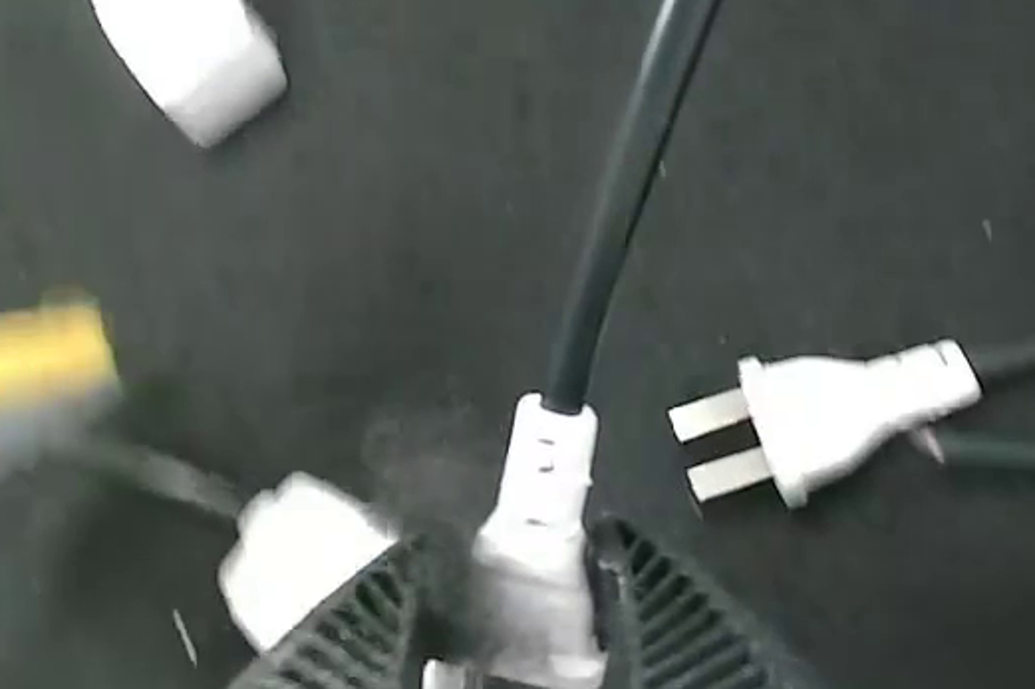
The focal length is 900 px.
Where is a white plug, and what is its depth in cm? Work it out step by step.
Position in the image: (819, 410)
Endpoints: (791, 359), (855, 467)
Span in pixels = sqrt((855 - 791)**2 + (467 - 359)**2) = 126 px
Actual span ~ 2.3 cm
Distance from the camera = focal length * actual span / span in pixels = 900 * 2.3 / 126 = 16.4 cm
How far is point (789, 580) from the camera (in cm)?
16.0
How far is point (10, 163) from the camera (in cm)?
22.4
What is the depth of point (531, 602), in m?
0.13
